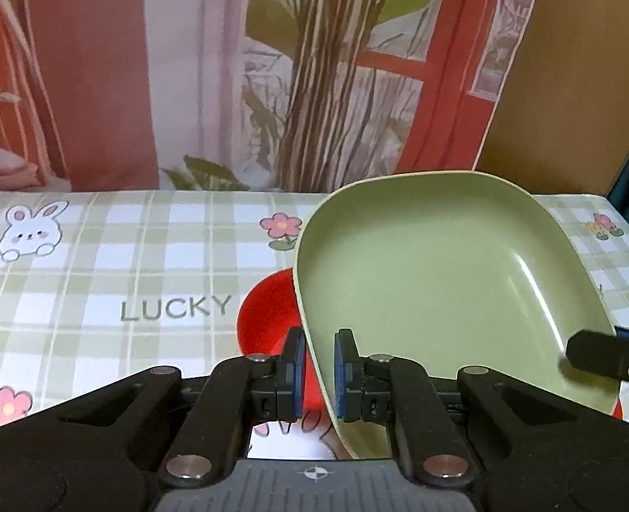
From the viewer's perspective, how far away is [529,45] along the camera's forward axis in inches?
15.41

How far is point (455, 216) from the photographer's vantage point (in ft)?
0.69

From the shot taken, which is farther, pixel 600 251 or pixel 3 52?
pixel 600 251

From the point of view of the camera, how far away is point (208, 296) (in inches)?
13.36

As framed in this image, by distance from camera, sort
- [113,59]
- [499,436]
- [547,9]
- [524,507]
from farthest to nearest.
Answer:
1. [547,9]
2. [113,59]
3. [499,436]
4. [524,507]

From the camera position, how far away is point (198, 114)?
40.3 centimetres

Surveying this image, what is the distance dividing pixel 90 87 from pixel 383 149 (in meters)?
0.32

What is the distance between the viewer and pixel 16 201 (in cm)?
38.5

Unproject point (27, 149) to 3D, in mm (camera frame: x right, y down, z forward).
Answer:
(-307, -109, 378)

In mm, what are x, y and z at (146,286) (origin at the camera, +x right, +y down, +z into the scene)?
(-137, 26, 336)

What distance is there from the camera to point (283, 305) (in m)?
0.31

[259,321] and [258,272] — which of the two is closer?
[259,321]

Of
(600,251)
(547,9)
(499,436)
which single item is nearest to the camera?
(499,436)

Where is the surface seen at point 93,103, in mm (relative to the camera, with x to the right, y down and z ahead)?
(-215, -144, 362)

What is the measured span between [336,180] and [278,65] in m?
0.17

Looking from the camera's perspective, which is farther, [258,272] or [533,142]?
[533,142]

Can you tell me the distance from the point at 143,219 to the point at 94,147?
0.10 meters

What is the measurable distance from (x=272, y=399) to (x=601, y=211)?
0.62 metres

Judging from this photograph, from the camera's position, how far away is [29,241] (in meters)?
0.34

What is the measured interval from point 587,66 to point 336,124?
0.33 m

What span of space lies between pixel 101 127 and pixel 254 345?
0.910 ft

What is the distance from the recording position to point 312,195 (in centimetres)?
47.3

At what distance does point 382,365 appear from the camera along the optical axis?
0.11 meters
